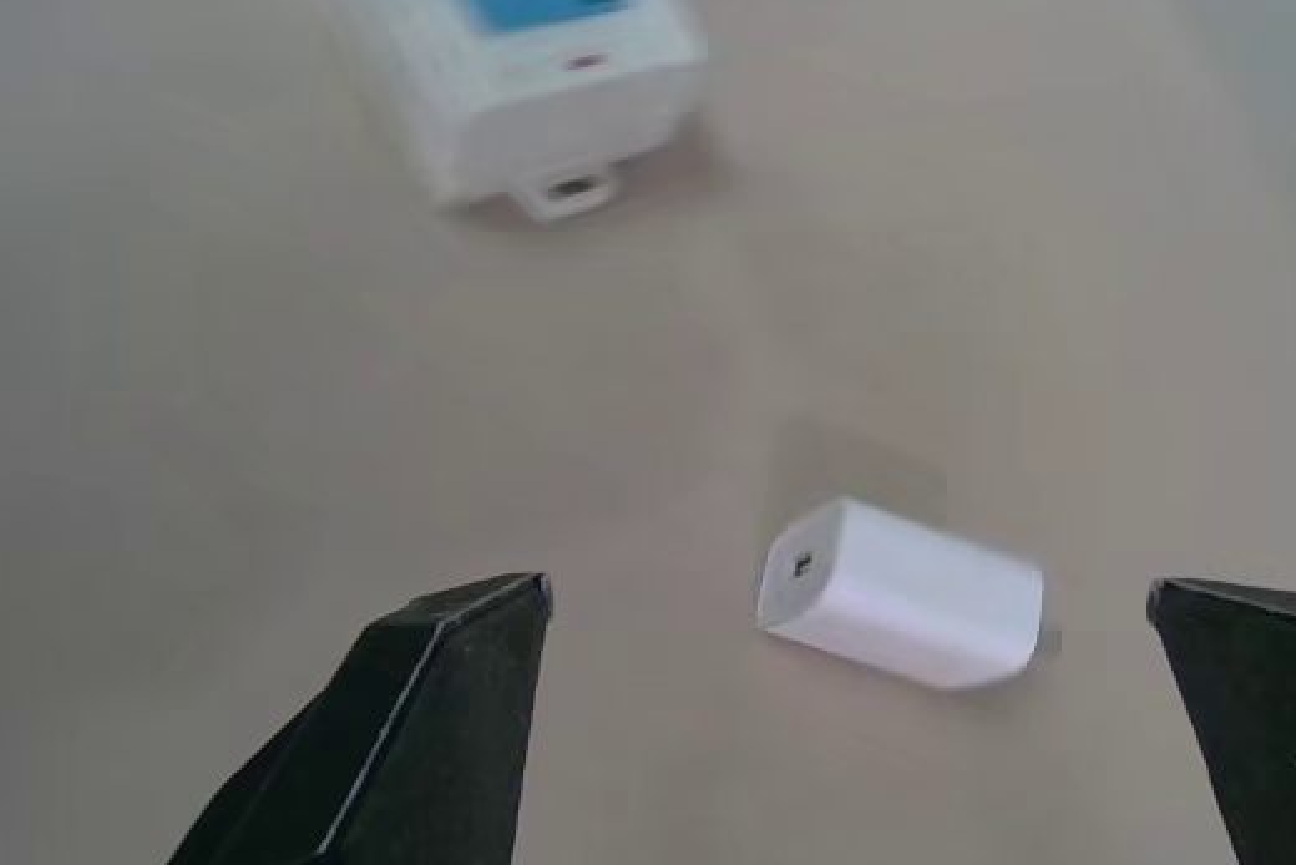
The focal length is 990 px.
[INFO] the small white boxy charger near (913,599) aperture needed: 3.1 centimetres
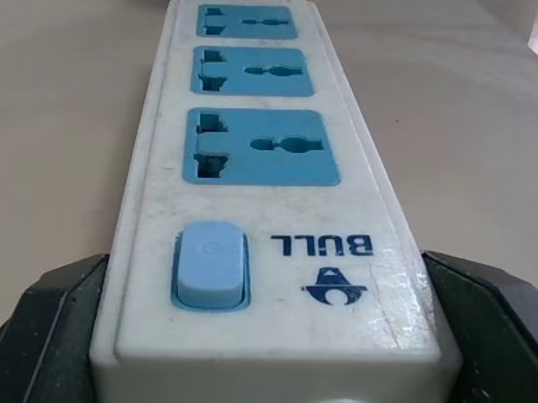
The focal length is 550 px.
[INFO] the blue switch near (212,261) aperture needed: 1.1 centimetres
